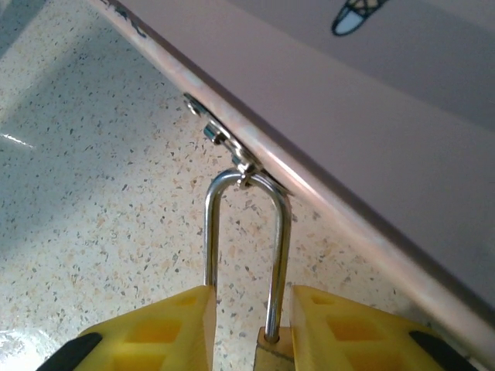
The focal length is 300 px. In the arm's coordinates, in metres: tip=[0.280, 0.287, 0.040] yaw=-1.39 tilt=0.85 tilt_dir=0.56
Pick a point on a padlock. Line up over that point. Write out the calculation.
Padlock: at (274, 349)
Going straight down, the gripper lands at: (283, 297)
Gap right in the picture: about 0.004 m
Gap up in the picture: about -0.014 m
Picture right, in the arm's axes = (cos(yaw), sin(yaw)) = (cos(-1.39), sin(-1.39)) = (0.180, -0.984)
Picture up, in the arm's axes = (-sin(yaw), cos(yaw)) = (0.984, 0.180)
Move = gap right * picture right + gap up * picture up = 0.004 * (0.180, -0.984) + (-0.014) * (0.984, 0.180) = (-0.013, -0.006) m
Goal = tip + move = (0.280, 0.287) + (-0.013, -0.006) = (0.267, 0.281) m
Length of the move = sqrt((-0.013)^2 + (-0.006)^2) = 0.014 m
Already lined up (within 0.02 m)? 0.014 < 0.02, so yes
